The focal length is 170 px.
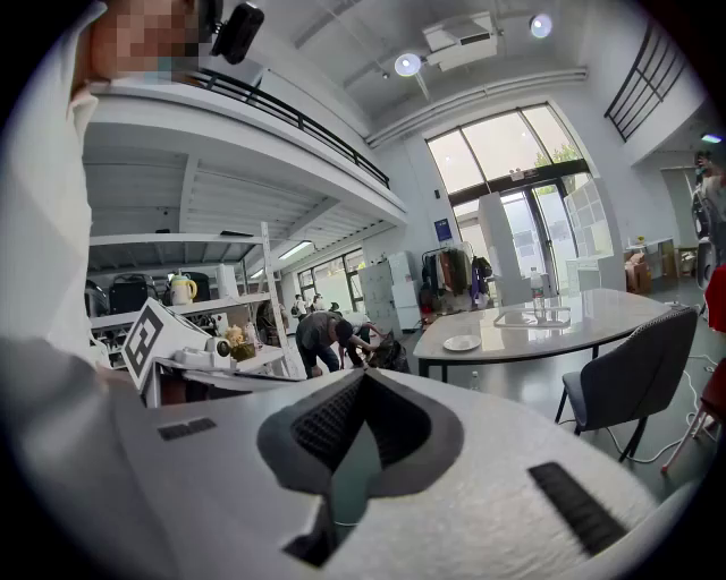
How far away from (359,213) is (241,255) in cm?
269.3

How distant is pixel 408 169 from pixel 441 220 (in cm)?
158.6

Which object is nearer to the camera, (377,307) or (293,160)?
(293,160)

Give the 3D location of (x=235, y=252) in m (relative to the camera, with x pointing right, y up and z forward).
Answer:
(-1.091, 0.269, 1.233)

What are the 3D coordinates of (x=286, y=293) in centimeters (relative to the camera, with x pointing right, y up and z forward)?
(-265.7, -34.5, 551.6)

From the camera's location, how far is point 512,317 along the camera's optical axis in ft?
2.38

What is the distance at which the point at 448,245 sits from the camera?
11.104 feet

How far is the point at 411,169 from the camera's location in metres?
3.67

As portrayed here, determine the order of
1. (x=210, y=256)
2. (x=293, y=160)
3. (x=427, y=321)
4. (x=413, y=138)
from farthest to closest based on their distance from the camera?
(x=413, y=138) > (x=427, y=321) > (x=293, y=160) > (x=210, y=256)

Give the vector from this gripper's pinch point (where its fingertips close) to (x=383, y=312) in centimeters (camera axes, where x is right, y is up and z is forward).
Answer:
(46.0, -60.3, 380.7)

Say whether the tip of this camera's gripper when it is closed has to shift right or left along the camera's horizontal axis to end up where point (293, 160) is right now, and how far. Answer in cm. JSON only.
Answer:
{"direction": "left", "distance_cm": 70.0}

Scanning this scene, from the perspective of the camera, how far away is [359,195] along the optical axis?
2.32 metres

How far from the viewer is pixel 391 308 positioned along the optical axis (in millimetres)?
3802

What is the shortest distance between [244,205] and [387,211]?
7.923 ft

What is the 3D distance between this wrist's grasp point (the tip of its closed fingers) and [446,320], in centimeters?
111.3

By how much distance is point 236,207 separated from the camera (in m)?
2.08

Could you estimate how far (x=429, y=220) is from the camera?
3.57 m

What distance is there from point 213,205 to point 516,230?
5.44 meters

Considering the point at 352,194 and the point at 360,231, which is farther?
the point at 360,231

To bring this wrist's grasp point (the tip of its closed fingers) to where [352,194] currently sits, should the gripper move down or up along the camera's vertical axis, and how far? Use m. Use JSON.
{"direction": "up", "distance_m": 1.309}

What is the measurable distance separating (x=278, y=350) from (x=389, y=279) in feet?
9.70

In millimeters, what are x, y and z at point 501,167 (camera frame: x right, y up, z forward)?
(3074, 2618, 2750)

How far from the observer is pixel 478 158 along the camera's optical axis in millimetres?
3012

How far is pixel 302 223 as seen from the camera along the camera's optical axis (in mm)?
2961

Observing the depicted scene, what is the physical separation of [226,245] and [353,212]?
274.4 centimetres

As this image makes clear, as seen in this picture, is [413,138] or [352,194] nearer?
[352,194]

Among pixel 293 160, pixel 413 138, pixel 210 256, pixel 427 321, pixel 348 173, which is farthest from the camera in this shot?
pixel 413 138
